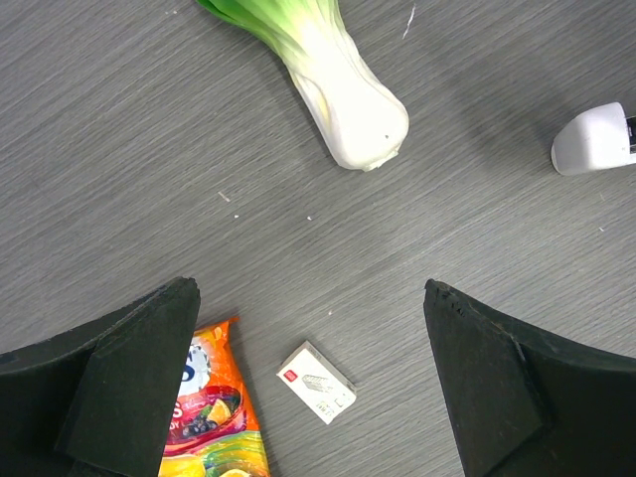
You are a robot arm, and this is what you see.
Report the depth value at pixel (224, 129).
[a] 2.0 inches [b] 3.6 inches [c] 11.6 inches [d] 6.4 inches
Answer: c
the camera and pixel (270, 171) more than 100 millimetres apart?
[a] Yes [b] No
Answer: a
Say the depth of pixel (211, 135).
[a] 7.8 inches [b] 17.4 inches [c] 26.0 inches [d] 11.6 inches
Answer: d
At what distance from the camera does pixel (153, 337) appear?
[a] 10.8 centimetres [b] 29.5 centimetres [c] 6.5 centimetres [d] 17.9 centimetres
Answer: a
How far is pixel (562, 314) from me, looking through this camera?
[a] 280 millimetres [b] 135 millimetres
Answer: a
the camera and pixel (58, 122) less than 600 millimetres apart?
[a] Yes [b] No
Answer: a
